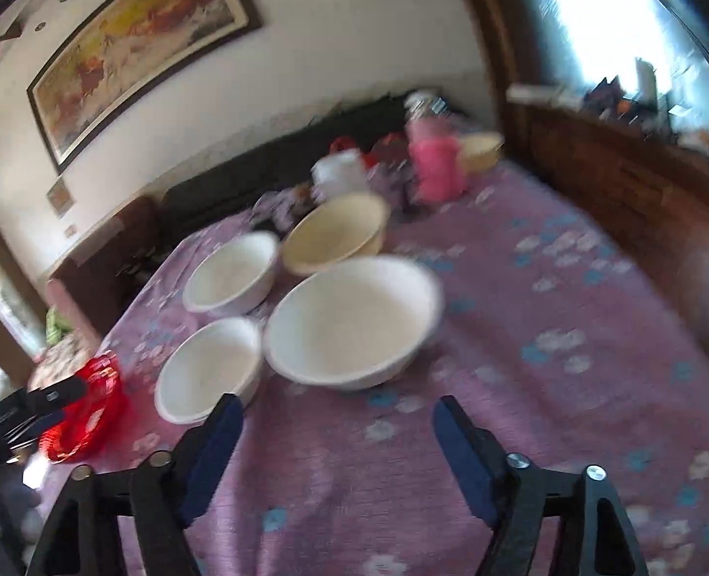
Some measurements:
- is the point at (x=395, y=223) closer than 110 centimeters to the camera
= yep
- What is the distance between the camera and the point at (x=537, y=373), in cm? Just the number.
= 21.4
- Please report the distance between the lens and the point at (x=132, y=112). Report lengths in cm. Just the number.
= 132.7
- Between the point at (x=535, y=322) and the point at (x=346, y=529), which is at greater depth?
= point at (x=535, y=322)
